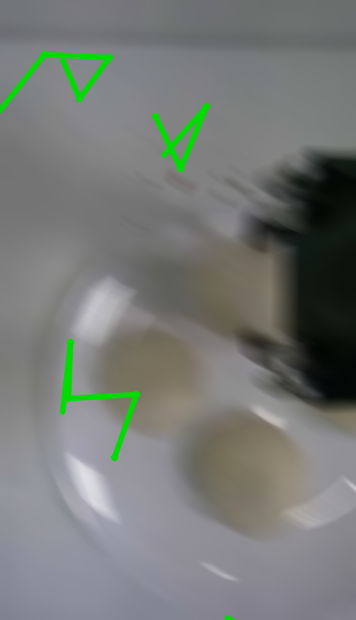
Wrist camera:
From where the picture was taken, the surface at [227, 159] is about 30 centimetres away.
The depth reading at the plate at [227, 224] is 28 centimetres.
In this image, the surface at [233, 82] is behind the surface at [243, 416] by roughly 4 centimetres.
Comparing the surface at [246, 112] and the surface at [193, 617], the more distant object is the surface at [246, 112].
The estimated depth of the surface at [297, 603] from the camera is 25 centimetres.
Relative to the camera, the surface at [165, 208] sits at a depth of 30 centimetres.
